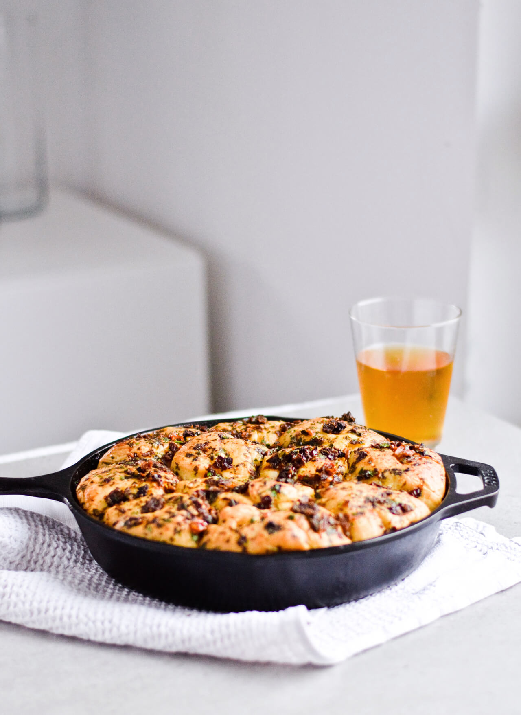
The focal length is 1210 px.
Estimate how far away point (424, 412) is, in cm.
95.4
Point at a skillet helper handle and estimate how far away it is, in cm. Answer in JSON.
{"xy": [473, 496], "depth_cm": 73.9}
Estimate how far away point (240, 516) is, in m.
0.698
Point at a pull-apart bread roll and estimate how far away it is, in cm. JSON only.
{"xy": [262, 484], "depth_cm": 73.6}
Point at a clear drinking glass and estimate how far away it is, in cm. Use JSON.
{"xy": [405, 364], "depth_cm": 94.6}
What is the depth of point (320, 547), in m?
0.680
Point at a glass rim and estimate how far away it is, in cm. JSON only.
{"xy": [404, 300], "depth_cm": 102.7}
